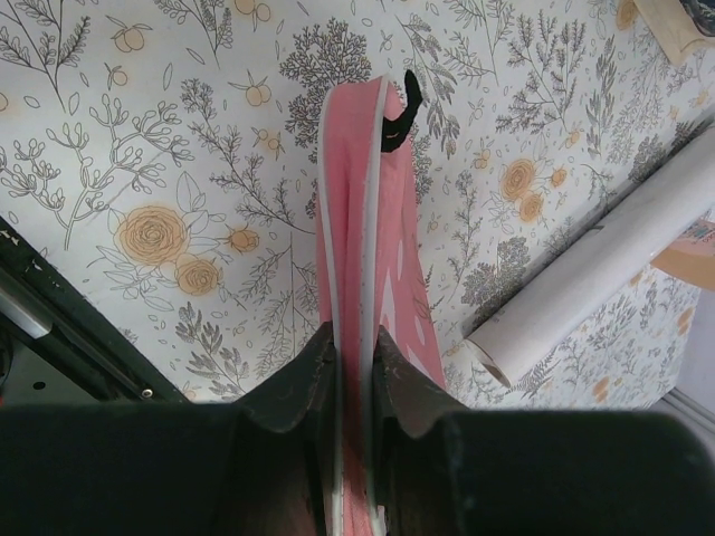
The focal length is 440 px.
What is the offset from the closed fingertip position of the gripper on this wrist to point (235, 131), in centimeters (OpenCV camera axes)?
(-7.2, -10.3, 11.0)

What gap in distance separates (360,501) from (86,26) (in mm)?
238

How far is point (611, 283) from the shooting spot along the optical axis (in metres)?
0.436

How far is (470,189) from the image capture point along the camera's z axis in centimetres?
37.0

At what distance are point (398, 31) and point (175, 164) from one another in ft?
0.532

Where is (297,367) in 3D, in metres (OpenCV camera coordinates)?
(-0.014, 0.022, 0.098)

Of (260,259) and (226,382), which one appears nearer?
(260,259)

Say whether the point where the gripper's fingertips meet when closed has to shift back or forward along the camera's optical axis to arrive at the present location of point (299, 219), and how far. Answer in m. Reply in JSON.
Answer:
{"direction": "forward", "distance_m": 0.158}

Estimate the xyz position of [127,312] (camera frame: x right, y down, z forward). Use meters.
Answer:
(-0.150, 0.026, 0.280)

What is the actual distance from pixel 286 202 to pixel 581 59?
0.907ft

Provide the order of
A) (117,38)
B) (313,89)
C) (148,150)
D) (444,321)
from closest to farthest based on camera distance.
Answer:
(117,38) < (148,150) < (313,89) < (444,321)

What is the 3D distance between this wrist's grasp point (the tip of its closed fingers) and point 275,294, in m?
0.188

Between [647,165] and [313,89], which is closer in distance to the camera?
[313,89]

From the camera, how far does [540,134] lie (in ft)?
1.242

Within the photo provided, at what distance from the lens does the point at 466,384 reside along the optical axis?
517 millimetres

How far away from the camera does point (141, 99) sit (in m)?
0.229

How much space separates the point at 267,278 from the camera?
12.49 inches

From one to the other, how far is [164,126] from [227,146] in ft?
0.118

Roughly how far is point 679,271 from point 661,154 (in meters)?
0.134

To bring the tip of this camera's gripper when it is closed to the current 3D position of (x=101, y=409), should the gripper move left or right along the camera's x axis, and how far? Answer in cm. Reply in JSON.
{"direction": "left", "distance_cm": 1.8}

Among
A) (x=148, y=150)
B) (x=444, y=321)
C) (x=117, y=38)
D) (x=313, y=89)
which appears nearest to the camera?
(x=117, y=38)

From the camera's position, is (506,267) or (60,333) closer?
(60,333)

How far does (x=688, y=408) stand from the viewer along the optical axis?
0.920 metres

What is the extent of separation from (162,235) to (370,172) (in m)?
0.187

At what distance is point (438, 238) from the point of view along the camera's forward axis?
1.245ft

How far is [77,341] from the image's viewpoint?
11.00 inches

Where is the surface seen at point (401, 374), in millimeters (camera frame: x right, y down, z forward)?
(9, 22, 94)
